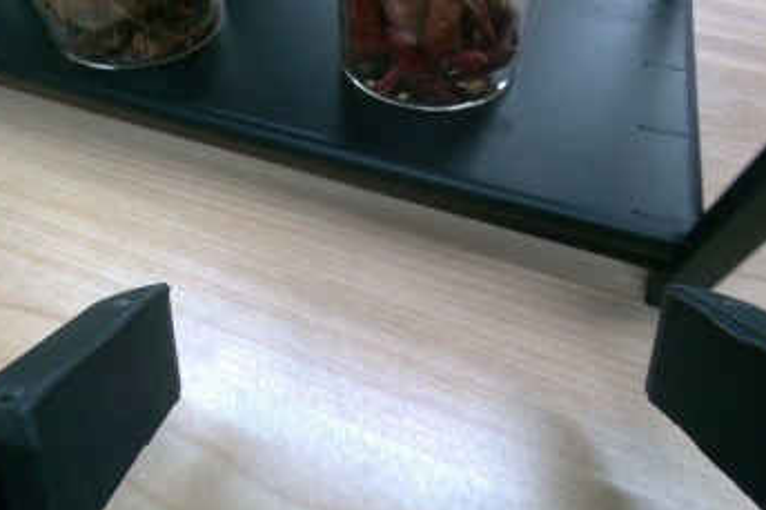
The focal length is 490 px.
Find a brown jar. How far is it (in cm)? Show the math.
Position in the image: (130, 27)
Endpoints: (52, 35), (212, 35)
Size in pixels = 212 - 52 = 160 px
Physical size: about 5.5 cm
Depth = focal length * physical size / size in pixels = 490 * 5.5 / 160 = 16.8 cm
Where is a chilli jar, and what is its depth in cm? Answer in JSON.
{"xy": [435, 52], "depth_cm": 14.5}
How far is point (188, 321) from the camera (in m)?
0.12
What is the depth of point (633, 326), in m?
0.13
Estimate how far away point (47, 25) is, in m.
0.17
